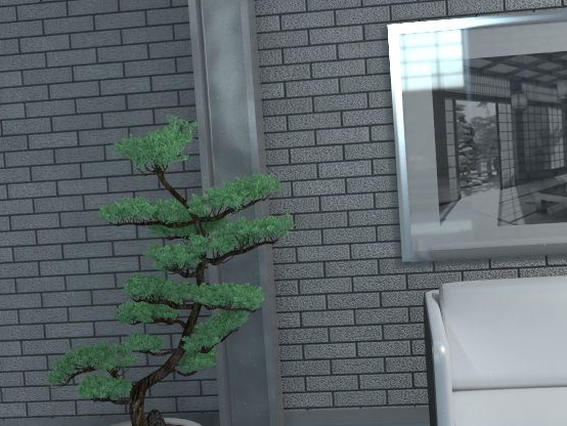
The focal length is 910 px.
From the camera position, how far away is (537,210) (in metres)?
3.81

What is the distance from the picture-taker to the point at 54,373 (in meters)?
3.19

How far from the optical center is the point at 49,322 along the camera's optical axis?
4.15 metres

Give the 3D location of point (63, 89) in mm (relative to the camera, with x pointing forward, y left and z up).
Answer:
(4046, 979, 550)

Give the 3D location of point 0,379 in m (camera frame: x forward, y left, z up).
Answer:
(4.20, 1.31, -0.77)

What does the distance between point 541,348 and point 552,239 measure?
2.80 ft

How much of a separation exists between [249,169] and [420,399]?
1253mm

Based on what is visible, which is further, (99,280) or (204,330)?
(99,280)

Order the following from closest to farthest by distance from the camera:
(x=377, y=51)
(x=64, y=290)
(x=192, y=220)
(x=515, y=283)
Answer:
(x=192, y=220), (x=515, y=283), (x=377, y=51), (x=64, y=290)

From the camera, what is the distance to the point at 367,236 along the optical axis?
12.9ft

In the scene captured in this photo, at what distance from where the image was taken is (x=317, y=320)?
3.99 metres

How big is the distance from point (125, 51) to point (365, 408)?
1.89 meters

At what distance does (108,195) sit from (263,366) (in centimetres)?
103

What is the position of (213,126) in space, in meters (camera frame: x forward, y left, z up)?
(3.76, 0.29, 0.36)

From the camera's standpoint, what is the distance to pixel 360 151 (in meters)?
3.90

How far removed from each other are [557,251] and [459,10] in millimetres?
1091

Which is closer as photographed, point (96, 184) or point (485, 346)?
point (485, 346)

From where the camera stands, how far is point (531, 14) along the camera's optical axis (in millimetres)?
3747

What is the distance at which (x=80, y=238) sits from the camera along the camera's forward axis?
409cm

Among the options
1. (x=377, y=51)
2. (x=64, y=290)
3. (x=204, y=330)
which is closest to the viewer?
(x=204, y=330)

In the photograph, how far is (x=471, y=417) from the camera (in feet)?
9.10

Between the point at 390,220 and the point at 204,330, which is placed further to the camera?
the point at 390,220

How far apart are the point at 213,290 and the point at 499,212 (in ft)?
4.94
